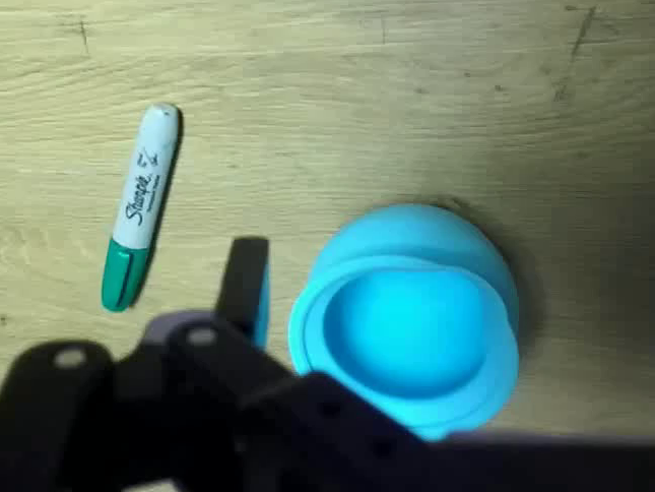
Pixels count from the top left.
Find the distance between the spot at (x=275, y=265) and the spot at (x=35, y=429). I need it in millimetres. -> 317 mm
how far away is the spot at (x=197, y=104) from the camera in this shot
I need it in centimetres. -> 37.1 cm
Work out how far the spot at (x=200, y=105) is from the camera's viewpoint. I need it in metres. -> 0.370 m
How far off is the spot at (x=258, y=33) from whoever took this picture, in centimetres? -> 34.4 cm
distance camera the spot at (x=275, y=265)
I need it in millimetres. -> 412 mm
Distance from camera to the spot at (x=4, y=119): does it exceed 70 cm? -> no
